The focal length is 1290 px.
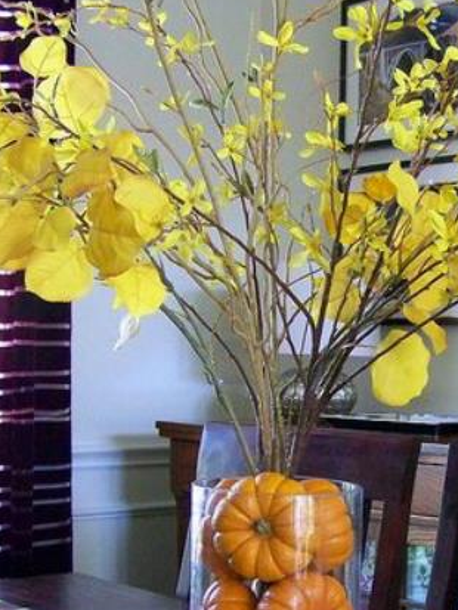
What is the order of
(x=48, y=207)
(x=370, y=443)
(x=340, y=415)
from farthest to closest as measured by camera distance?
1. (x=340, y=415)
2. (x=370, y=443)
3. (x=48, y=207)

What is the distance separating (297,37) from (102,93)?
251 centimetres

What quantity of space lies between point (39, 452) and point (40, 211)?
2.23 meters

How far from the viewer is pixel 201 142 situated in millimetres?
1040

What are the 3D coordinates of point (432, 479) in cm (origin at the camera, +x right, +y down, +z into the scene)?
(41, 35, 254)

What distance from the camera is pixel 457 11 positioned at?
317 cm

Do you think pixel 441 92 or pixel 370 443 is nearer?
pixel 441 92

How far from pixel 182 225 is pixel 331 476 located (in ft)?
2.80

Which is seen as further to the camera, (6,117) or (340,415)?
(340,415)

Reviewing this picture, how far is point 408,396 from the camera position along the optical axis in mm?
1034

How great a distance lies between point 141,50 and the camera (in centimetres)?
351

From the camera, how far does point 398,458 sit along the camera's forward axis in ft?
5.57

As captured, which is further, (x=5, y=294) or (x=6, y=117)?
(x=5, y=294)

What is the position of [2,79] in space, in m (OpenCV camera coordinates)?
(-0.51, -0.51, 2.98)

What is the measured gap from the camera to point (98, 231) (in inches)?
34.5

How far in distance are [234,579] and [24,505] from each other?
83.5 inches

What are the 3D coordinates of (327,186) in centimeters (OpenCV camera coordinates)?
(8, -9, 103)

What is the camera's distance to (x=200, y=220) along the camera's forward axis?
1008 mm

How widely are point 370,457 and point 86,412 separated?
167cm

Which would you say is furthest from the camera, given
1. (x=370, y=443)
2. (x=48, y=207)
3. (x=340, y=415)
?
(x=340, y=415)

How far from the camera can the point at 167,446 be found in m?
3.46

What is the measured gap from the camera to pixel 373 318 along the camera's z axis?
101 centimetres

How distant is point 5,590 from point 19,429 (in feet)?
3.90
